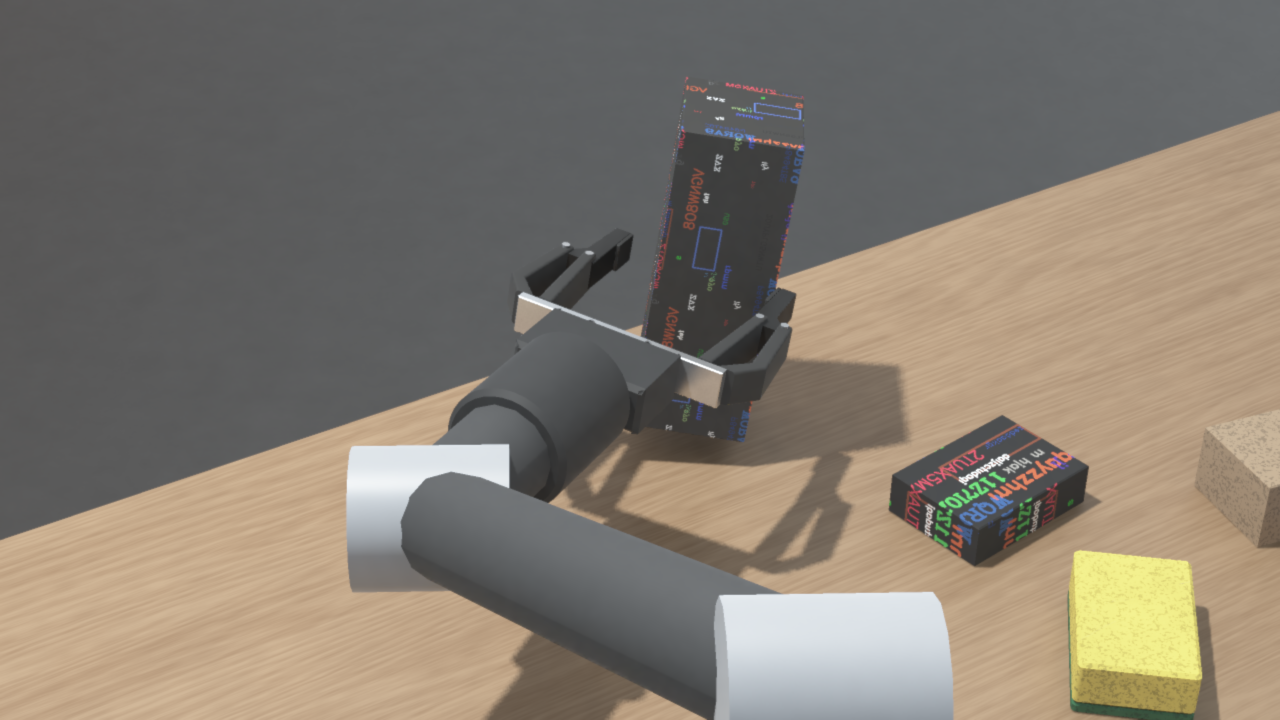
* **the spot at 1164,559 depth value (m):** 1.23
* **deeper object, the spot at 829,695 vs the sponge near 1133,637:** sponge near 1133,637
* **the spot at 334,195 camera distance (m):** 3.39
* **the box near 722,230 depth (m):** 1.27
* **depth reading for the spot at 743,364 (m):** 1.20
* **the spot at 1061,711 observed depth (m):** 1.17
